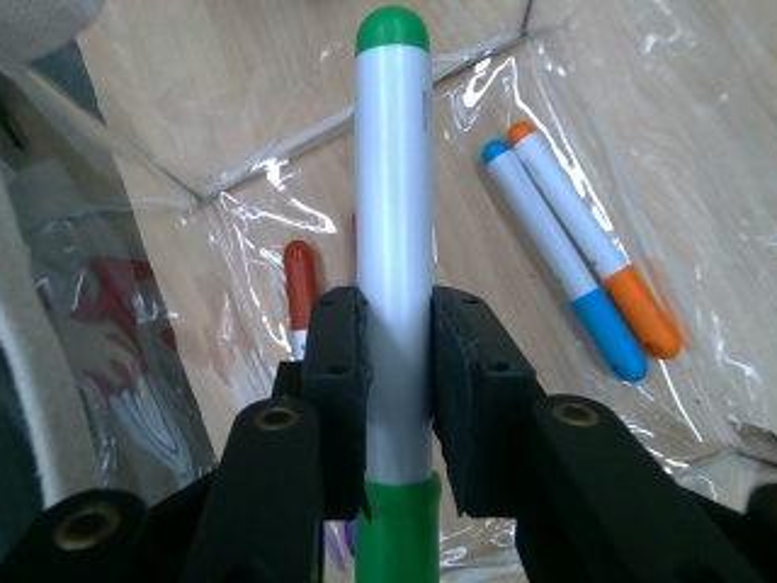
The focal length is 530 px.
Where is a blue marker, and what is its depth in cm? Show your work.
Position in the image: (593, 307)
Edges: (491, 145), (639, 379)
Size in pixels = sqrt((639 - 491)^2 + (379 - 145)^2) = 277 px
Actual size ≈ 13.2 cm
Distance = focal length * actual size / size in pixels = 530 * 13.2 / 277 = 25.3 cm
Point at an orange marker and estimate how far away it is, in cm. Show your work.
Position in the image: (656, 334)
Edges: (515, 125), (672, 356)
Size in pixels = sqrt((672 - 515)^2 + (356 - 125)^2) = 279 px
Actual size ≈ 13.4 cm
Distance = focal length * actual size / size in pixels = 530 * 13.4 / 279 = 25.5 cm
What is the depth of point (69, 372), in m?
0.086
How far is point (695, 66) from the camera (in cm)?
26.7
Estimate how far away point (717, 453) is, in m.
0.248
